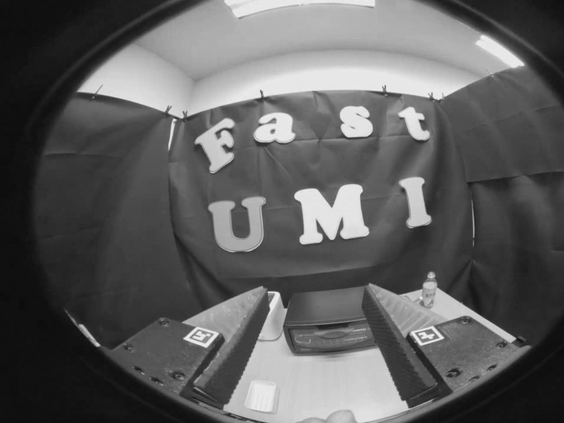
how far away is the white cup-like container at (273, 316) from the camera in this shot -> about 57.9 cm
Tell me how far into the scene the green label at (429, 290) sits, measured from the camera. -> about 50.0 cm
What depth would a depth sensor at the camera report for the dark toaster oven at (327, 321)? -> about 43.1 cm
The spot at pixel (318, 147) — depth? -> about 95.7 cm
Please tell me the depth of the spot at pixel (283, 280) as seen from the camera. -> about 89.3 cm
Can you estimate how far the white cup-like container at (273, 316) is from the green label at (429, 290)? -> about 60.7 cm
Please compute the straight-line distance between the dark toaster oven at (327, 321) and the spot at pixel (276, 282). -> about 49.3 cm
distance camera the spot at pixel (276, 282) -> about 89.7 cm
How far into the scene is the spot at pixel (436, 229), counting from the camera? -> about 79.8 cm
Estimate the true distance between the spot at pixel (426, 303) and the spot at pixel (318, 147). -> about 101.6 cm
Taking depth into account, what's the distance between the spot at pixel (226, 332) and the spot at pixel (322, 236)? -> about 86.2 cm
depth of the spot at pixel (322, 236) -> about 90.7 cm
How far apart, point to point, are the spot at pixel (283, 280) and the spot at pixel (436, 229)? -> about 90.8 cm
